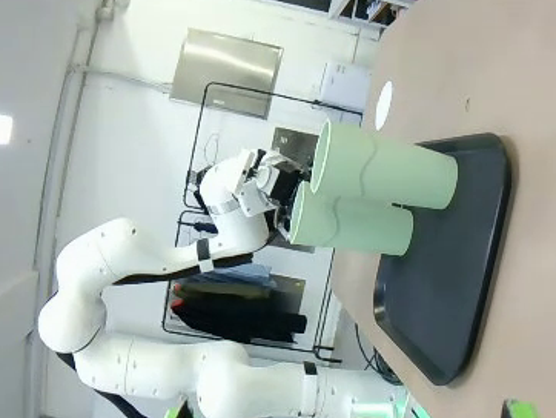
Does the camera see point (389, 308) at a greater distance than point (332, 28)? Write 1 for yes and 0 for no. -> 0
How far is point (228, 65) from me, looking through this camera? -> That's 4.40 m.
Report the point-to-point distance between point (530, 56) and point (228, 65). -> It comes to 4.09 m.
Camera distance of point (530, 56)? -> The camera is 0.49 m from point (530, 56).
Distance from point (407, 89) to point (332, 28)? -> Best guess: 3.77 m.
